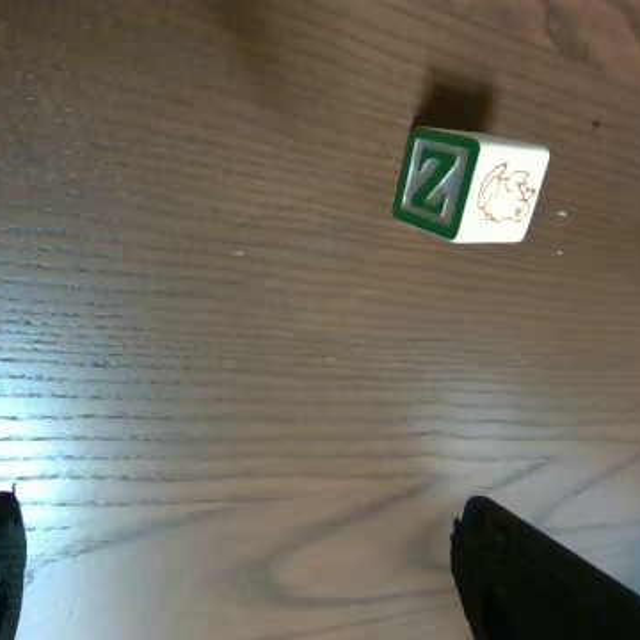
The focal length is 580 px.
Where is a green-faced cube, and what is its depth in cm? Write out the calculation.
Location: (472, 178)
Edges: (402, 174), (536, 201)
Span in pixels = sqrt((536 - 402)^2 + (201 - 174)^2) = 137 px
Real span ≈ 4.1 cm
Depth = focal length * real span / span in pixels = 580 * 4.1 / 137 = 17.4 cm
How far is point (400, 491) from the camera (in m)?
0.26
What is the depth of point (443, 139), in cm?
17.1
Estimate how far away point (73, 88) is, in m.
0.14
